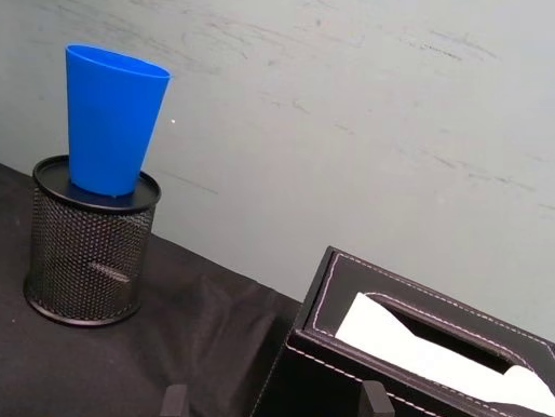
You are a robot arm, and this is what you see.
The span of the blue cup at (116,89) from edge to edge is 0.05 meters.
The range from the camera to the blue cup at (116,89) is 0.24 meters.
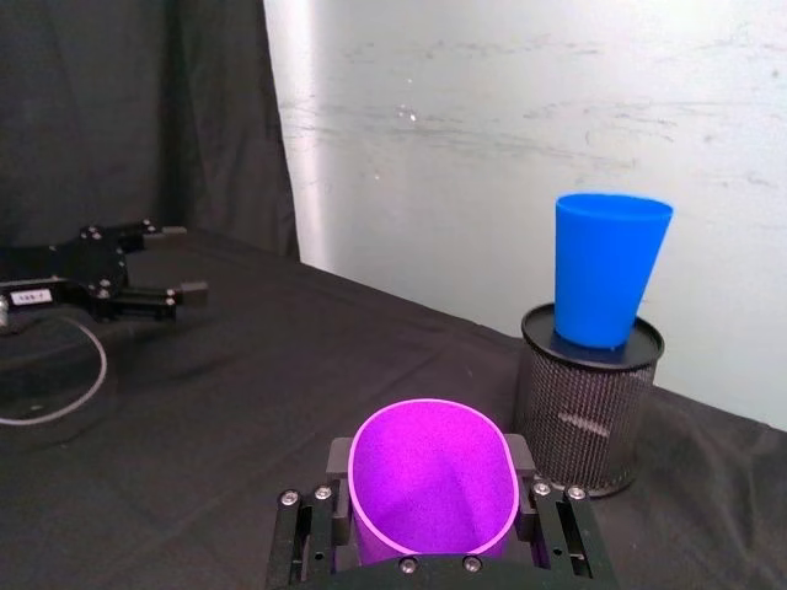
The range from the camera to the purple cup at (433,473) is 0.17 meters.
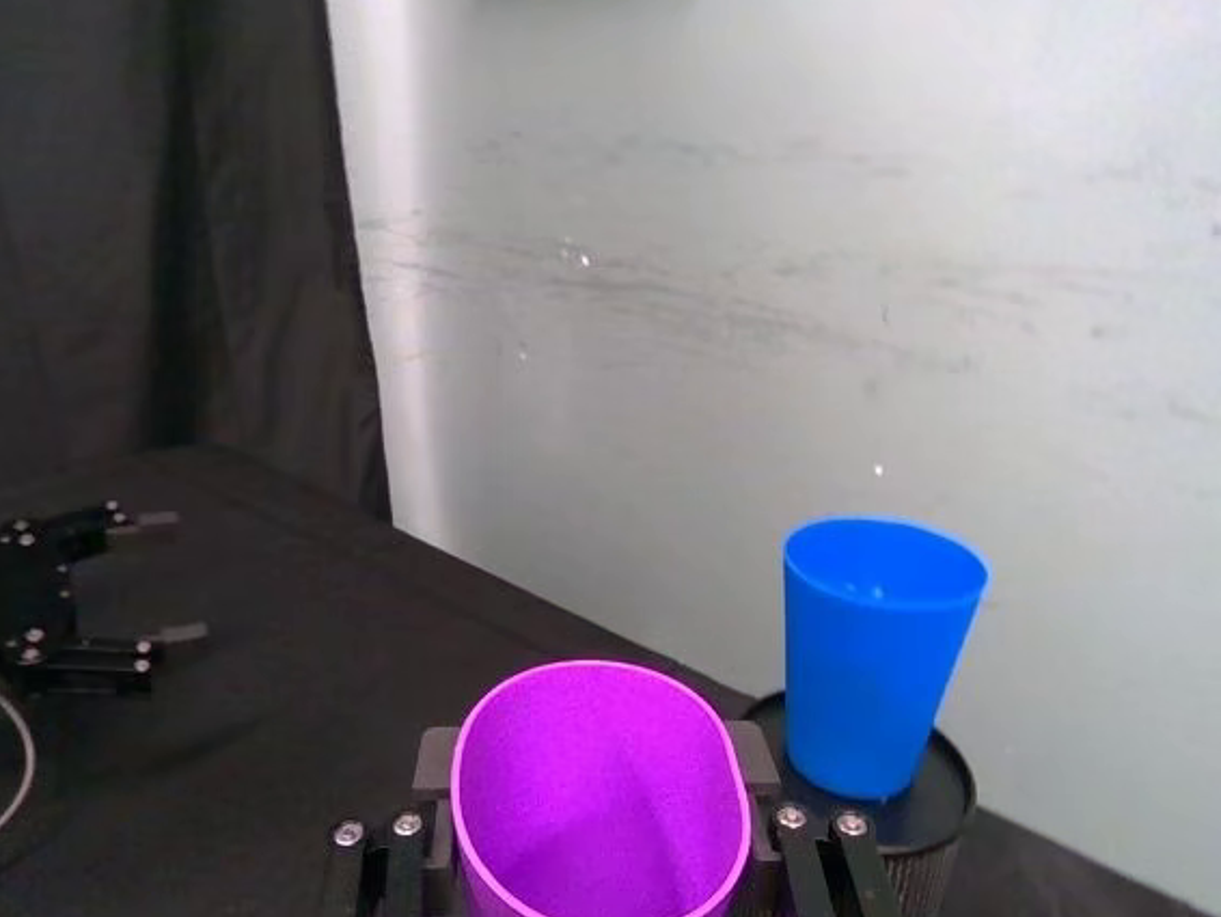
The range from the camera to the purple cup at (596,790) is 0.17 meters.
